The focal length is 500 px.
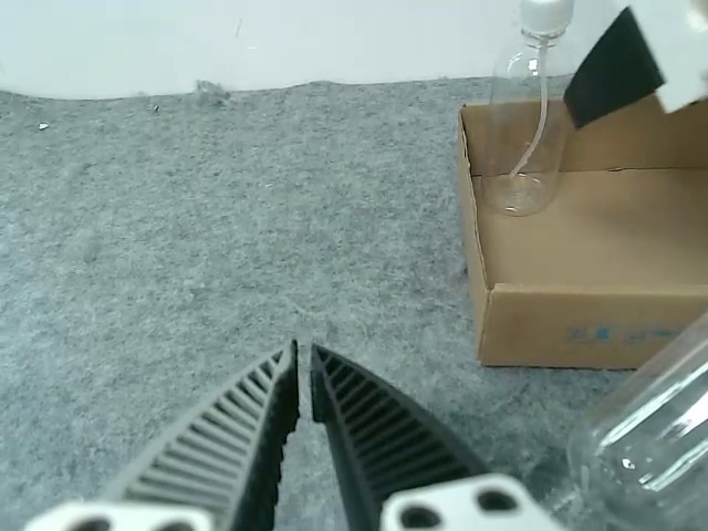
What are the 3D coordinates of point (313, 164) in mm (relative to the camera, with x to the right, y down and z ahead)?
(-34, -89, 418)

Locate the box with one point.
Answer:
(575, 321)

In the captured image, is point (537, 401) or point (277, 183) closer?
point (537, 401)

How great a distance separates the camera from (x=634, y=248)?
12.81 inches

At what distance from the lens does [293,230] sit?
366 millimetres

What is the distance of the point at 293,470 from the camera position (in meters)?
0.26

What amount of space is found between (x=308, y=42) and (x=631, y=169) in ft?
1.12

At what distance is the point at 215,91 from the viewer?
56.0 cm

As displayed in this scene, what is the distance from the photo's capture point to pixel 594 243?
33.2 centimetres

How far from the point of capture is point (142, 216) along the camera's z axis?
397mm

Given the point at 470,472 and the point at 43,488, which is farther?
the point at 43,488

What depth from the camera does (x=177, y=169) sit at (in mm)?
431

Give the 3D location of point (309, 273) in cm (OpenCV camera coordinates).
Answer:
(-3.0, 0.2, 33.5)

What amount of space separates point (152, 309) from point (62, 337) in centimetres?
5.9

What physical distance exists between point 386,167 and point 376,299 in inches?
5.35

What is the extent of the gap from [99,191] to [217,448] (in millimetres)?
398

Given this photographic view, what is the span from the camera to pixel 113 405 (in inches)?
11.25

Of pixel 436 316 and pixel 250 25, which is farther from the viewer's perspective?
pixel 250 25
